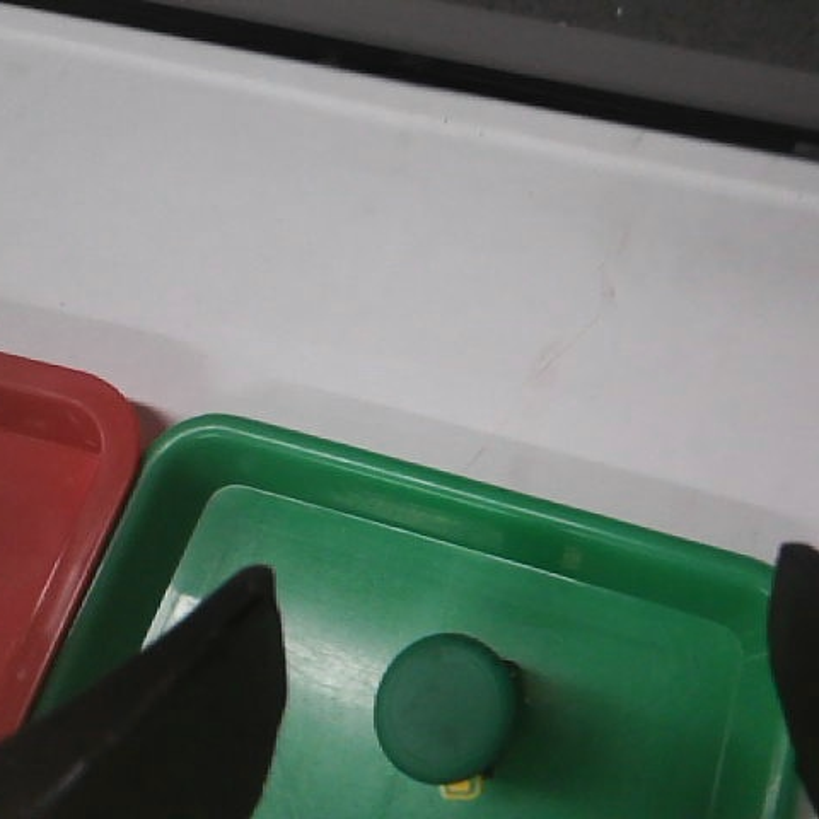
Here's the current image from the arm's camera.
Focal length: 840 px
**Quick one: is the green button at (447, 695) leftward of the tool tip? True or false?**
True

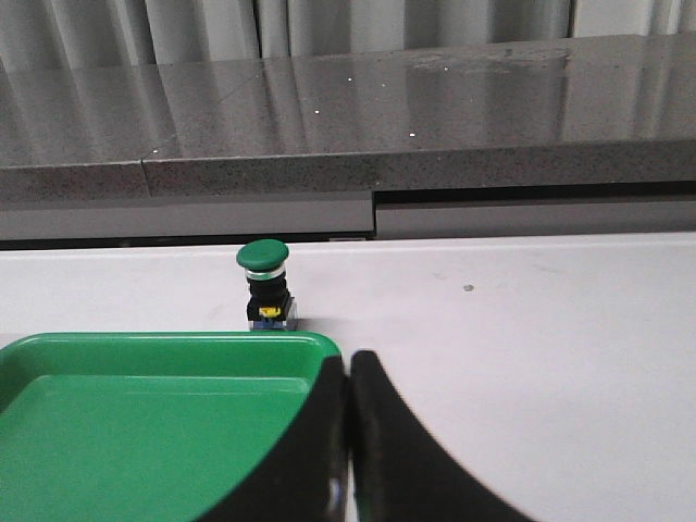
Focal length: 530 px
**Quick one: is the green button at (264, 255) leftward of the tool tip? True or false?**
True

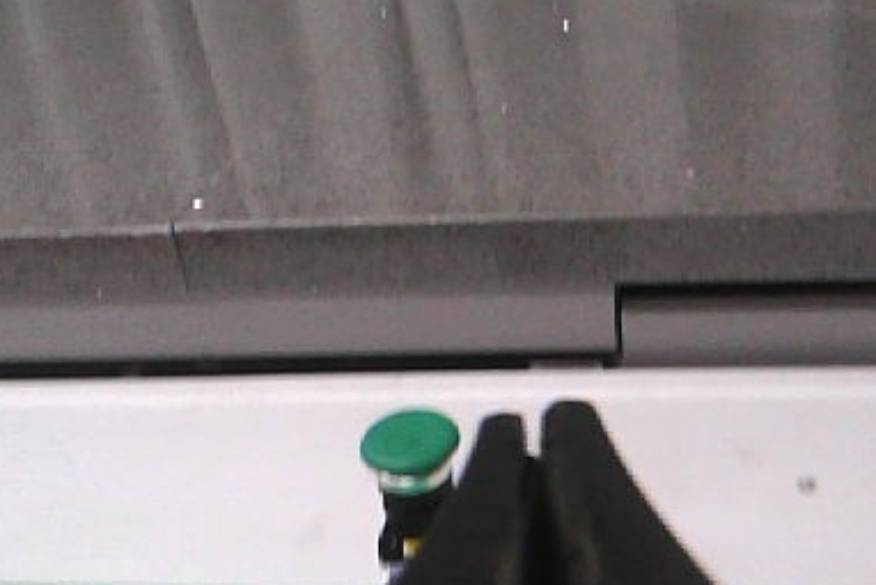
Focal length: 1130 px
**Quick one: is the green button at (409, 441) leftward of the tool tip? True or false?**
True

